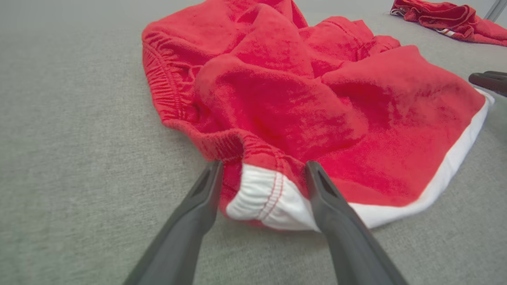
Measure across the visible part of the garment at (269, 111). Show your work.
Real size ≈ 25.4 cm
Edge pixels: (145, 75), (459, 167)
Size in the image = sqrt((459 - 145)^2 + (167 - 75)^2) = 327 px
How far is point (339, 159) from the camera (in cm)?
15.0
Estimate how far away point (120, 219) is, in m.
0.112
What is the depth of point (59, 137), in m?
0.135
